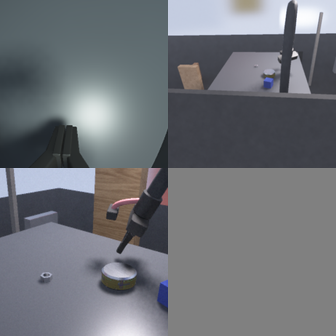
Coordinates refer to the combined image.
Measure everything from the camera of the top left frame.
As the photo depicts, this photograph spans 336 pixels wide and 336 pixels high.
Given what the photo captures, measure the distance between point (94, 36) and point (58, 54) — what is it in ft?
0.154

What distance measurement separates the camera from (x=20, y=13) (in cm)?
13.0

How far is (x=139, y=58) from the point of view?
14.9 centimetres

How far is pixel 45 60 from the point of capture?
12.9 cm

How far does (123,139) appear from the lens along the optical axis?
13.2 centimetres

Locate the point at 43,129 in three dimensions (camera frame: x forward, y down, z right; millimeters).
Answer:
(119, 45, -41)

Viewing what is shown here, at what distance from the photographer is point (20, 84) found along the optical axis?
12.1cm

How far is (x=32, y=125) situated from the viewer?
0.118 metres

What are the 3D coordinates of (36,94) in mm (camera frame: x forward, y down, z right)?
(122, 10, -48)

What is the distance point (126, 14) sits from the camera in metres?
0.156

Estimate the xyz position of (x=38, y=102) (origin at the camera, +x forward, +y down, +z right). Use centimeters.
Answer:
(12.2, 1.8, -4.5)

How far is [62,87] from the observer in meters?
0.128

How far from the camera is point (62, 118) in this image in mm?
124
